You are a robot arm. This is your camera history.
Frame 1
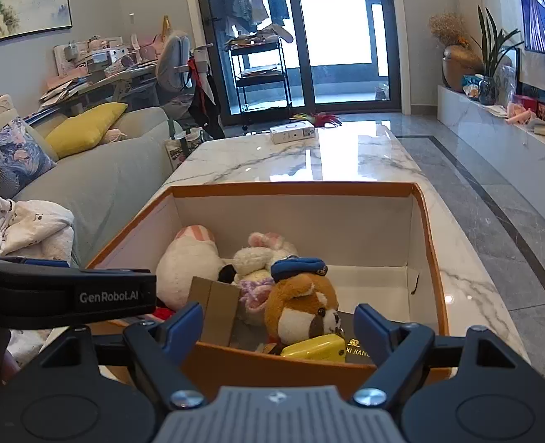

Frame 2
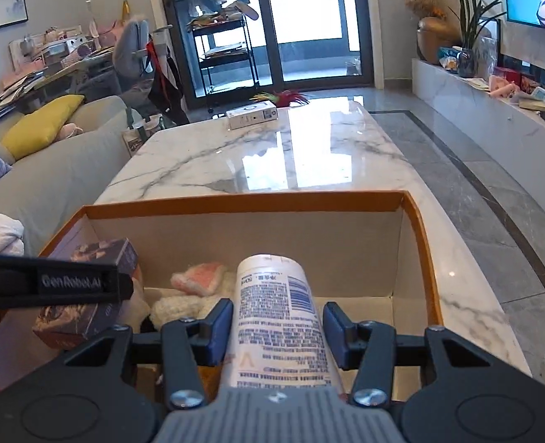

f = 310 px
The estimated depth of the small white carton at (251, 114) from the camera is 724 millimetres.
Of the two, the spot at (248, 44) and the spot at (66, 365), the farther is the spot at (248, 44).
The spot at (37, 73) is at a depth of 1375 millimetres.
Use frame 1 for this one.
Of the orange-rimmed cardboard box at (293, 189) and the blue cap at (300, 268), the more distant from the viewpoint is the orange-rimmed cardboard box.
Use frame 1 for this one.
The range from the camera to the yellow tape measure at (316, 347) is 200 millimetres.
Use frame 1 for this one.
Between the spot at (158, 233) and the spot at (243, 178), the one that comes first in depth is the spot at (158, 233).
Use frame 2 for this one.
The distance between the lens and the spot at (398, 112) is 1890 millimetres.
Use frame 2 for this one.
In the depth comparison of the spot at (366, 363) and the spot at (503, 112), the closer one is the spot at (366, 363).
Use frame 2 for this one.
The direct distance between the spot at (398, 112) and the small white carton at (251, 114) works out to 1537 millimetres.
